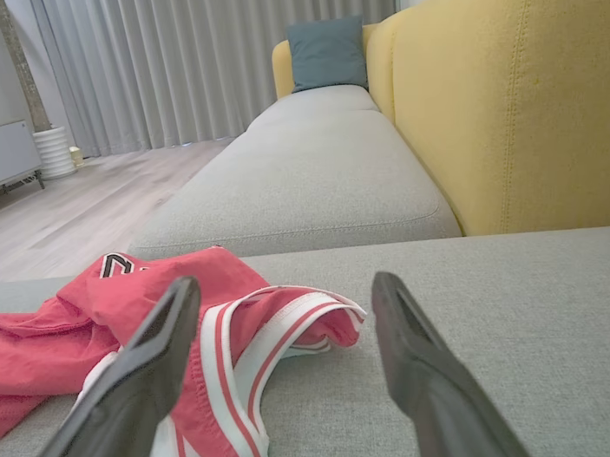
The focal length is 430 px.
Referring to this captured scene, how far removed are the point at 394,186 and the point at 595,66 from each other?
31.2 cm

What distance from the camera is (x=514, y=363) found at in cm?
26.6

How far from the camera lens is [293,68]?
273.8 centimetres

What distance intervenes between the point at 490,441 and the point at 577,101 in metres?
0.558

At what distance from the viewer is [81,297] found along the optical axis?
1.028 ft

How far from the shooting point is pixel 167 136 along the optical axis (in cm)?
390.0

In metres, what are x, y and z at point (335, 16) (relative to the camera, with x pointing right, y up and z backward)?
(0.233, 1.675, -3.485)

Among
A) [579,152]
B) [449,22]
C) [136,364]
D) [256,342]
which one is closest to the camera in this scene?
[136,364]

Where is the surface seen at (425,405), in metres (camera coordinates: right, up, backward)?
(0.022, -0.032, -0.077)

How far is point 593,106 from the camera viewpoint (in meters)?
0.510

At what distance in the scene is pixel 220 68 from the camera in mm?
3676

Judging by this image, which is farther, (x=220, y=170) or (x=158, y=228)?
(x=220, y=170)

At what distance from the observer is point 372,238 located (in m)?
0.645

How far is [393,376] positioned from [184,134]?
4057mm

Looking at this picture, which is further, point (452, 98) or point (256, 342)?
point (452, 98)

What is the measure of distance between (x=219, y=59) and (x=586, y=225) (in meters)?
3.567

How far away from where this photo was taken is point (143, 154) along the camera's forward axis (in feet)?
12.247

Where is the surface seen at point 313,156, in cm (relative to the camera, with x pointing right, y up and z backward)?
(1.7, 15.5, -94.0)

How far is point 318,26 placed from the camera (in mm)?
2721

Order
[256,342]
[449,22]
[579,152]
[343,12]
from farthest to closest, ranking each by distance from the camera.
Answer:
[343,12] → [449,22] → [579,152] → [256,342]

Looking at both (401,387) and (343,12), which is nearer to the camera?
(401,387)

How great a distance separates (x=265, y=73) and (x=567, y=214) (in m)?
3.429

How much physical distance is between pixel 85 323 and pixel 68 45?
4.166 metres
